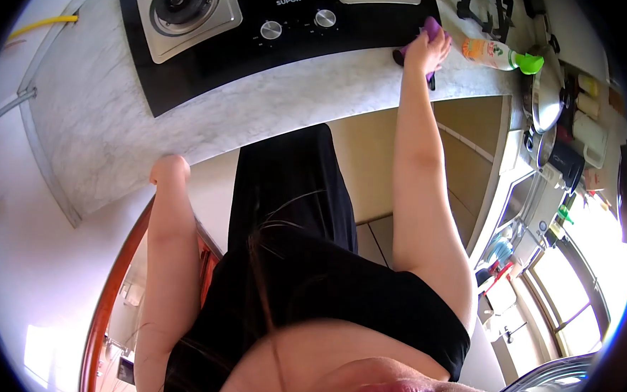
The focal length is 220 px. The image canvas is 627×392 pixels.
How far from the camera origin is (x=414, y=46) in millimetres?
336

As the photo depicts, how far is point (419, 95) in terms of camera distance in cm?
34.6

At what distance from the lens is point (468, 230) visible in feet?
3.71

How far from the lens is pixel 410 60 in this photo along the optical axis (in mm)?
347

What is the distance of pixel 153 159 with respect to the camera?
43.8cm

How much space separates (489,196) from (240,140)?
1.11 meters

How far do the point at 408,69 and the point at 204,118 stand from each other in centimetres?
44.3

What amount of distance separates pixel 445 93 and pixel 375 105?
221 mm

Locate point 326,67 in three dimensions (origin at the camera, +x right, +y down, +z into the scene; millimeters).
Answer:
(30, -267, 394)

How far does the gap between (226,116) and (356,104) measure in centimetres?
28.7

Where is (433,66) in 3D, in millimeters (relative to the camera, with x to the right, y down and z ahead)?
(277, -292, 375)

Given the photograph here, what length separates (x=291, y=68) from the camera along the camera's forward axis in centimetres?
38.6

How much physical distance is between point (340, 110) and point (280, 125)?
0.14m

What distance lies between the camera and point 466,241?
1.17 m

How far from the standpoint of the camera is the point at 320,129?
2.784 feet

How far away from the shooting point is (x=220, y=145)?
1.484 ft

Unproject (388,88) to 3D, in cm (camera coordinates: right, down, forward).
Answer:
(17.5, -24.4, 43.4)
